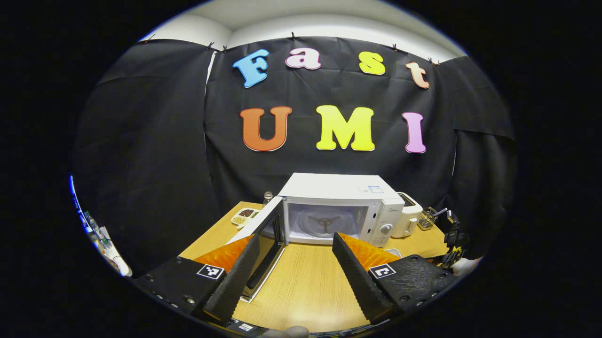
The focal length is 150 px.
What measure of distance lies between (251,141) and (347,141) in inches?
20.94

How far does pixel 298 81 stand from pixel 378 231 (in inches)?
35.55

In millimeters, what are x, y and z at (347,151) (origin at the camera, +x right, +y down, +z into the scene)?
(262, -122, 794)

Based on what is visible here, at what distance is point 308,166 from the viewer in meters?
0.819

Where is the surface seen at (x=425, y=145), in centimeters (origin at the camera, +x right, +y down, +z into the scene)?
(80.0, -18.5, 69.4)

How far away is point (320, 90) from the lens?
0.731 m

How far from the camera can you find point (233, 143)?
2.629 feet

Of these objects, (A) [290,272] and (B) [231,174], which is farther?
(B) [231,174]

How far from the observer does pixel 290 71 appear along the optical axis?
704 millimetres

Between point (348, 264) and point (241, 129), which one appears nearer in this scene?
point (348, 264)

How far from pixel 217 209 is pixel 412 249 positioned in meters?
1.108

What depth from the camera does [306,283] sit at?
316mm

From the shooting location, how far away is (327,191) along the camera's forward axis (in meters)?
0.448

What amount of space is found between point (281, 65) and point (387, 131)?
77.4cm

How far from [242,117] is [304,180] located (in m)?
0.570

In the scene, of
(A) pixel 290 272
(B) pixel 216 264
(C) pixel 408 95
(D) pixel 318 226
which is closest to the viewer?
(B) pixel 216 264

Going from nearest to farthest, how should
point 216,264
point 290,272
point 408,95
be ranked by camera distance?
1. point 216,264
2. point 290,272
3. point 408,95

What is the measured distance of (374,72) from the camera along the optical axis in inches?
25.55

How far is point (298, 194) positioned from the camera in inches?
17.28

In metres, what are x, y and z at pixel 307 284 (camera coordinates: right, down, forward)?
(0.021, 0.367, 0.313)

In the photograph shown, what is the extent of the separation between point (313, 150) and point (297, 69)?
1.901 feet

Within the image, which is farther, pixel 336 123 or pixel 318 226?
pixel 336 123

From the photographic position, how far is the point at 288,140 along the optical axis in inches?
31.48
